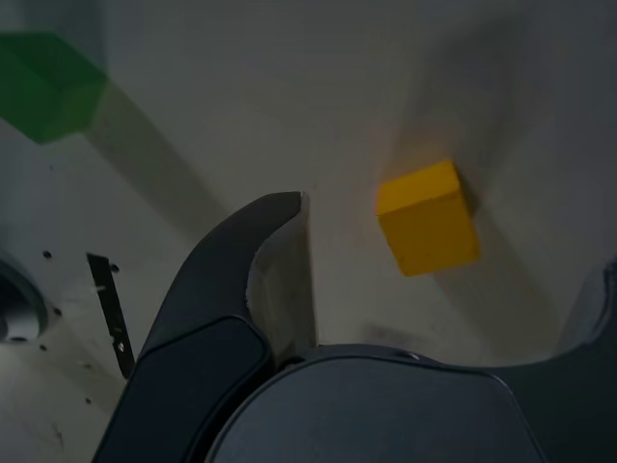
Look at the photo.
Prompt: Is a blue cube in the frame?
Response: No.

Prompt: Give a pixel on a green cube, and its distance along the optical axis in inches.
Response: [48, 86], 7.6 in

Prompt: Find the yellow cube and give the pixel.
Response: [426, 217]

